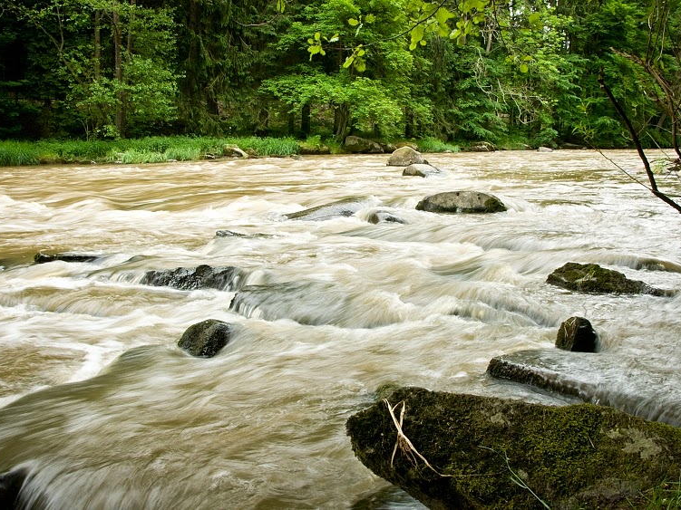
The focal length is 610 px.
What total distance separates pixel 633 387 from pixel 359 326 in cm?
227

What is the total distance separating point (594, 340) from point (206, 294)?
3.49 meters

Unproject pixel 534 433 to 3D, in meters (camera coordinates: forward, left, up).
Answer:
(2.08, -0.66, -0.61)

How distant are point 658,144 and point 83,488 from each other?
3291mm

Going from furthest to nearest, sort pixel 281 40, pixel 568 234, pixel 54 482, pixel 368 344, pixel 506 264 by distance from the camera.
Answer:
pixel 281 40 > pixel 568 234 > pixel 506 264 > pixel 368 344 > pixel 54 482

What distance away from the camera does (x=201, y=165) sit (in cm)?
2043

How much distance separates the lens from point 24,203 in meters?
12.1

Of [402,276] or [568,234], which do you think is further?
[568,234]

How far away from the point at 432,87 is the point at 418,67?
2444 millimetres

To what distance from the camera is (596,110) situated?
39.0 m

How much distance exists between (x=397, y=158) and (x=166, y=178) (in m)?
7.77

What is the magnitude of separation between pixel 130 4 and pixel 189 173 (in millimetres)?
11044

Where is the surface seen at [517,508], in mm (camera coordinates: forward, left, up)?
(1851, -538, -772)

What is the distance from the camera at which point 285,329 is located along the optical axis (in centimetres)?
497

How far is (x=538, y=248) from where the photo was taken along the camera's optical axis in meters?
7.47

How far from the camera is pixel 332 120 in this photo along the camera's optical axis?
115 feet

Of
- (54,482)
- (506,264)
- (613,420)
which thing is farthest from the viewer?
(506,264)

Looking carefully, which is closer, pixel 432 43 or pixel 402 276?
pixel 402 276

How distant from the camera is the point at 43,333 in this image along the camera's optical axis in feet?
16.2

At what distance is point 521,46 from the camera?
3633 mm

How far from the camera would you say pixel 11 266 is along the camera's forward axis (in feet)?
23.1

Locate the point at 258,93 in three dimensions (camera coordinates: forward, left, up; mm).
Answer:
(29966, 3969, 7865)
